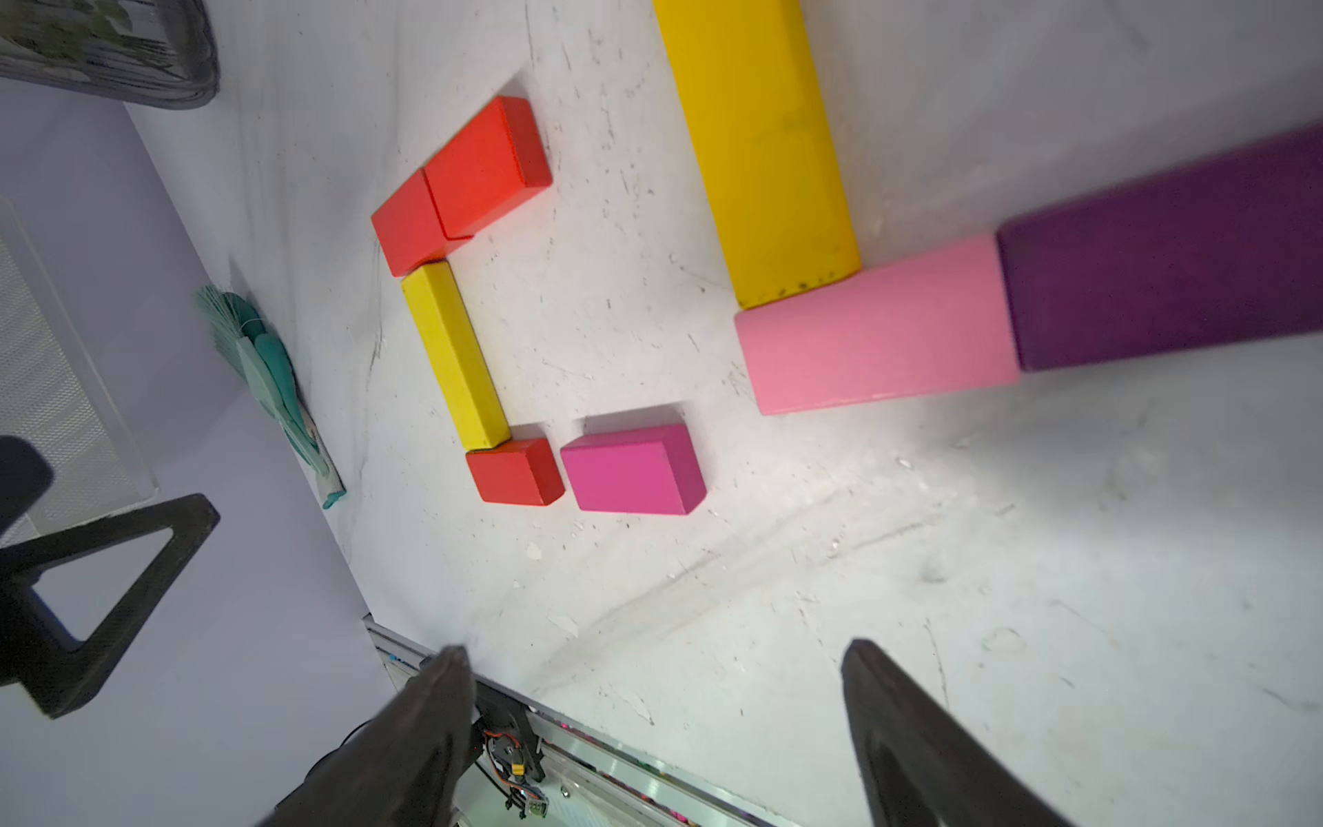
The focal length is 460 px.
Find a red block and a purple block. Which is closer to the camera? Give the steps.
Red block: pixel (489, 170), depth ≈ 17.2 cm
Purple block: pixel (1178, 262), depth ≈ 7.8 cm
Compare the depths: 7.8 < 17.2
Closer to the camera: purple block
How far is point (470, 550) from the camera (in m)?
0.337
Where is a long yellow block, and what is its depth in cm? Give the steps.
Pixel: (737, 44)
Endpoints: (696, 155), (827, 121)
Apparent size = √((827 - 696)² + (155 - 121)²) = 135 px
Actual size ≈ 3.2 cm
Depth = focal length · actual size / apparent size = 460 · 3.2 / 135 = 10.9 cm
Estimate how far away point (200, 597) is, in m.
0.556
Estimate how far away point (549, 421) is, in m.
0.226
